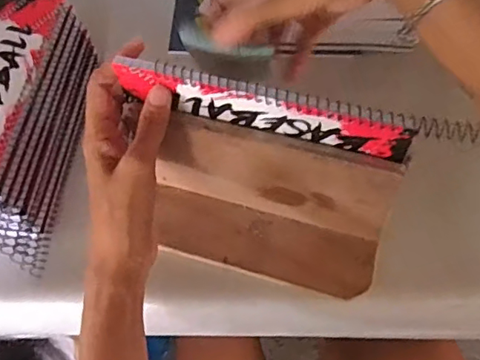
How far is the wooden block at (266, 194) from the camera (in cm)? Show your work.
Edge pixels: (156, 165), (386, 222)
Physical size ≈ 17.4 cm
Size in pixels = √((386 − 156)² + (222 − 165)²) = 237 px
Focal length ≈ 540 px
Depth = focal length × physical size ÷ size in pixels = 540 × 17.4 ÷ 237 = 39.6 cm
